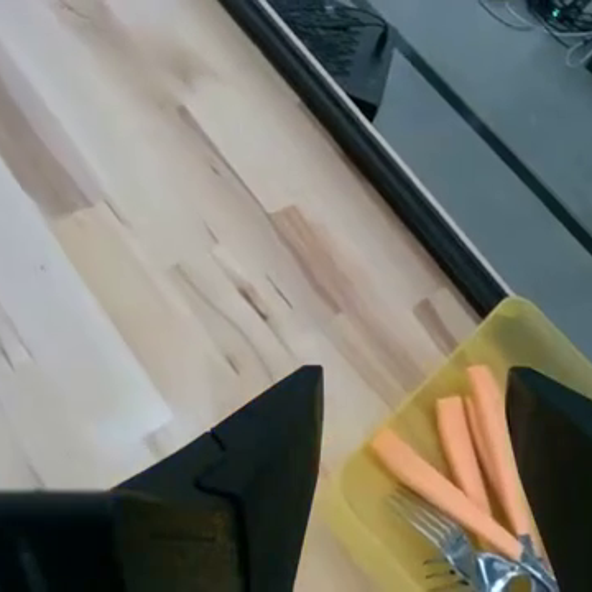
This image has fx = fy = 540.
Q: Distance of the yellow bin @ (518, 339) from the gripper fingertips (centimeters)?
A: approximately 26.9 centimetres
